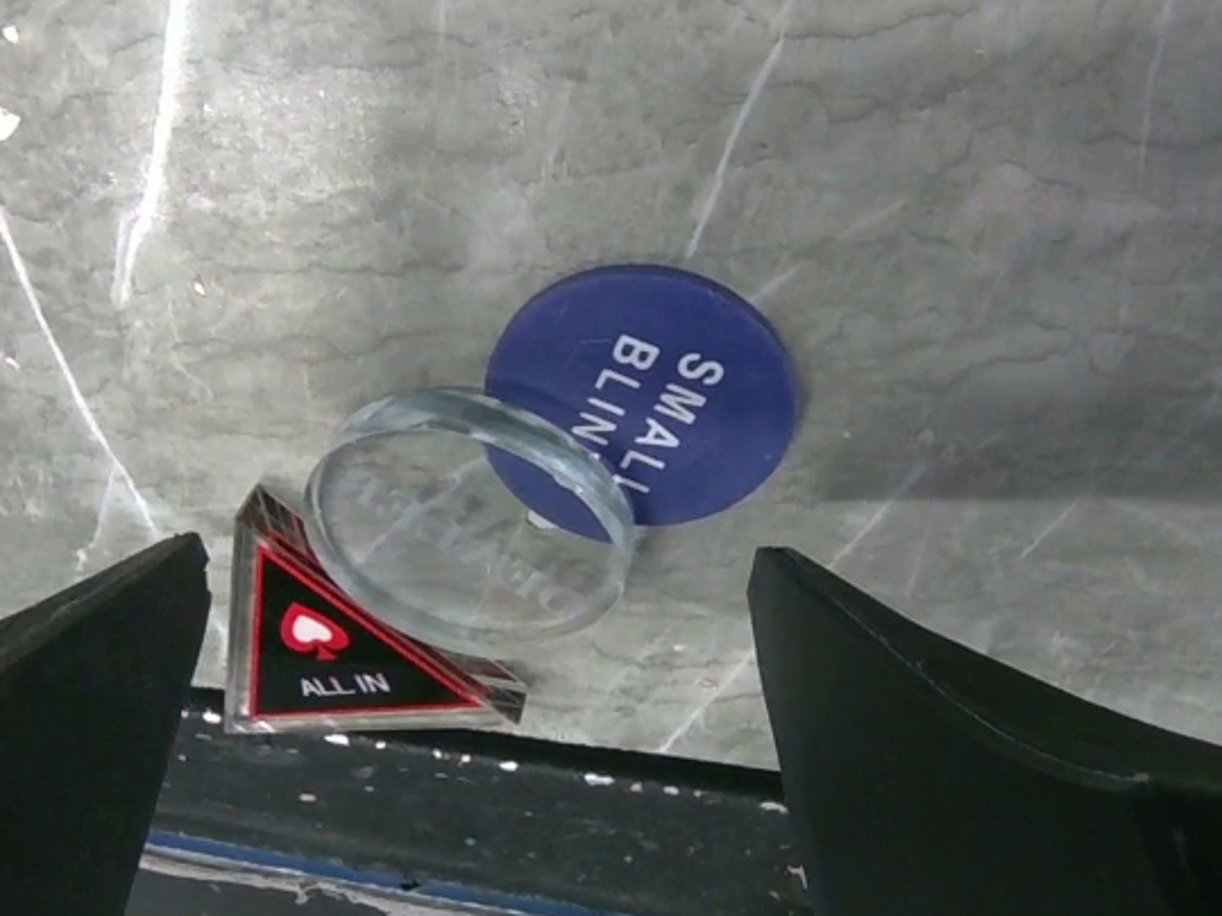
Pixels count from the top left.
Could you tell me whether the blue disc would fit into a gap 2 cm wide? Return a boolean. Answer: false
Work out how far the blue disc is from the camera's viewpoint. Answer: 14.8 cm
